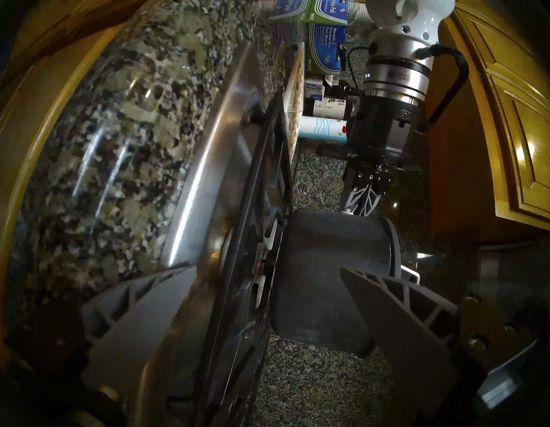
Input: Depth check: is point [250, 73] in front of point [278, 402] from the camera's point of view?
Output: Yes
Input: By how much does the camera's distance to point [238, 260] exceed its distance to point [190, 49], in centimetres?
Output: About 4 centimetres
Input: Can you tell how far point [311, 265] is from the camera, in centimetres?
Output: About 17 centimetres
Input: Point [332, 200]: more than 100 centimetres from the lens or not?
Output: No
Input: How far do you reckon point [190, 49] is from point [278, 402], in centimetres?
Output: About 78 centimetres
